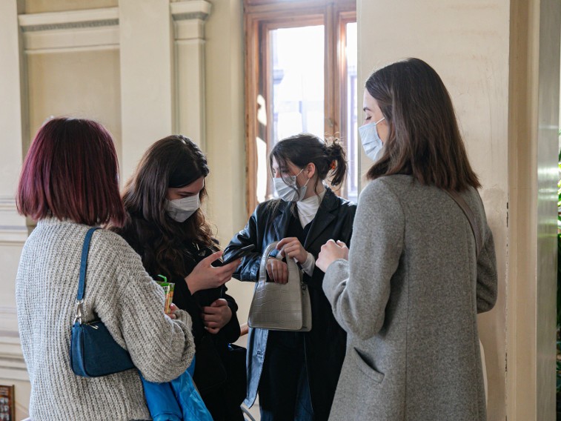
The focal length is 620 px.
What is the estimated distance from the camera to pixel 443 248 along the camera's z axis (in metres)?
1.46

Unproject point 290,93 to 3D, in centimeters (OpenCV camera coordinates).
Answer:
(7, -83, 435)

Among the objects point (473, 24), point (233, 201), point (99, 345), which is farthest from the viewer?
point (233, 201)

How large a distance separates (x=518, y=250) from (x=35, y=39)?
12.5ft

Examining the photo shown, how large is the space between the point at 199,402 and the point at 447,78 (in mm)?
1389

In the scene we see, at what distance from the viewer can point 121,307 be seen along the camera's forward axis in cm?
145

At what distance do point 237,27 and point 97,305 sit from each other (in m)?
3.18

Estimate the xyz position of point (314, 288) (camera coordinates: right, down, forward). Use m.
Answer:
(0.13, 0.30, 2.36)

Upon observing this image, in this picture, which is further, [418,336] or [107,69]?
[107,69]

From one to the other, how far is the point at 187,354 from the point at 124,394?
0.60 feet

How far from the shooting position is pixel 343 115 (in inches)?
166

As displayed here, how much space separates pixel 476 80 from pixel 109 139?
4.27 ft

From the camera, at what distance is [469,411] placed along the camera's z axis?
1488 mm

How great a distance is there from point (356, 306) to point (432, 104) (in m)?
0.51

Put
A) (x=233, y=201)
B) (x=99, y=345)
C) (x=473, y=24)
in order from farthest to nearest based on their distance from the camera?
(x=233, y=201)
(x=473, y=24)
(x=99, y=345)

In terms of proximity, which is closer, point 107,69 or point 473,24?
point 473,24

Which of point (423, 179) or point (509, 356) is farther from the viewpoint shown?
point (509, 356)

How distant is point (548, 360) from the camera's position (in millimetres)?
2782

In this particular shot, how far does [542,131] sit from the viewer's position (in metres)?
2.41

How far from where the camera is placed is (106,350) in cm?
141

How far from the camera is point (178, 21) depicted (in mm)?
4177

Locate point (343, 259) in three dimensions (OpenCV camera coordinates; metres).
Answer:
(0.17, 0.13, 1.66)

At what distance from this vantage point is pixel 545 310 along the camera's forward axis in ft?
8.68
